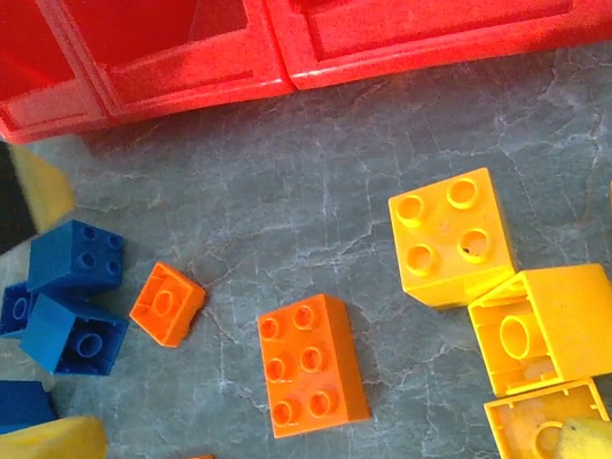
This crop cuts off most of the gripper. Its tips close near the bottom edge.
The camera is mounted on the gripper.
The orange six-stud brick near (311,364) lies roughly 0.07 m from the fingertips.
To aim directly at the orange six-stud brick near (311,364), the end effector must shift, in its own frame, down.
